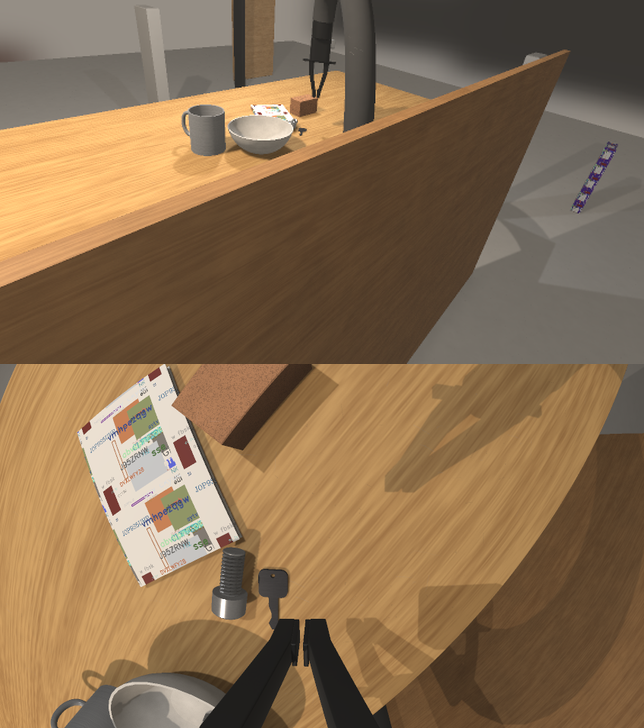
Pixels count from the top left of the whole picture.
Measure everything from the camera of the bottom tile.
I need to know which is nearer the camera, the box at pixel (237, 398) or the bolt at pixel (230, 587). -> the box
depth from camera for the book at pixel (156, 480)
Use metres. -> 0.228 metres
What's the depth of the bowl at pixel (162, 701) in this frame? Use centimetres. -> 29.3 centimetres
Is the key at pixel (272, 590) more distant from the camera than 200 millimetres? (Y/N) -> Y
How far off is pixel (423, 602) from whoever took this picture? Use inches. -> 10.5 inches
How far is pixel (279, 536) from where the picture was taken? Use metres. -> 0.250 metres
